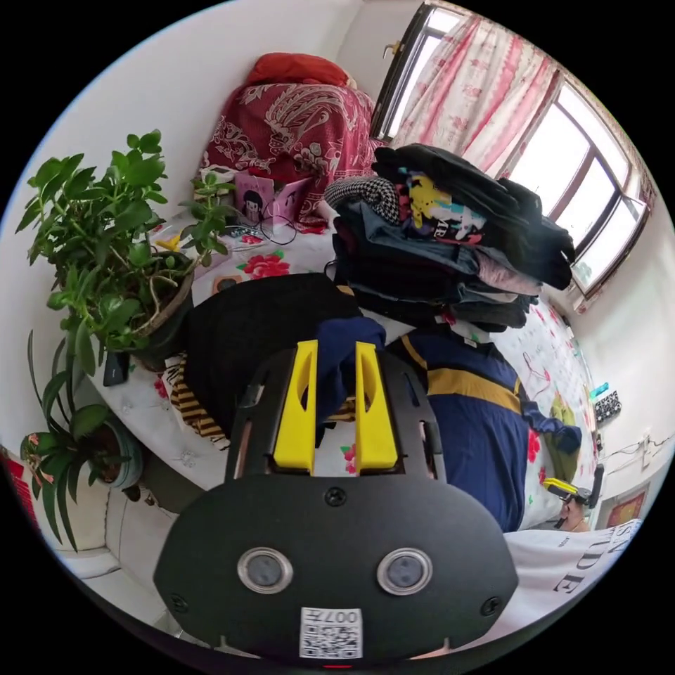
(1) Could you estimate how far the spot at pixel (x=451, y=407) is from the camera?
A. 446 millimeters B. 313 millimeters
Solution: A. 446 millimeters
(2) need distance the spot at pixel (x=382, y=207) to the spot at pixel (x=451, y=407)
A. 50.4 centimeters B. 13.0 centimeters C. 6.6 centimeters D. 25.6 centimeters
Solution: A. 50.4 centimeters
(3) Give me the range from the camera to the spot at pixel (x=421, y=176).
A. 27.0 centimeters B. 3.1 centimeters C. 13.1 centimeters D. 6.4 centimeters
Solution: A. 27.0 centimeters
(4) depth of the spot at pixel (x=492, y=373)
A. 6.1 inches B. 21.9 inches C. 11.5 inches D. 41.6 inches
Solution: B. 21.9 inches
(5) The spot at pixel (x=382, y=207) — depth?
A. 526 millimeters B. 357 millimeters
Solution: B. 357 millimeters
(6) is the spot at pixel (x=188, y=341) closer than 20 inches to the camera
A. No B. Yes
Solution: B. Yes
